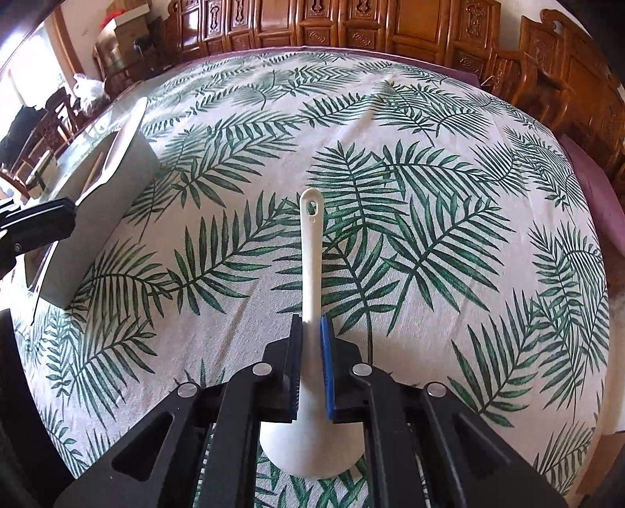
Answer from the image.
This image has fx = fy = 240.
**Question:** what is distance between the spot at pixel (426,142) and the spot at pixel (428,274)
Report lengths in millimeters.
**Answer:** 149 mm

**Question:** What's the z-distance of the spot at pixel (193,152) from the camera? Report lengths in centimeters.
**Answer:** 22.3 cm

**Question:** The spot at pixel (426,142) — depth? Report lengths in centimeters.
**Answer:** 20.1 cm

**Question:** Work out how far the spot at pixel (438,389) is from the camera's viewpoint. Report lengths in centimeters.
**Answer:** 6.5 cm

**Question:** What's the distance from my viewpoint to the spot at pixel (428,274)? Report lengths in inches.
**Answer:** 5.5 in

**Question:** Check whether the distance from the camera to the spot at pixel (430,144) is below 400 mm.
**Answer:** yes

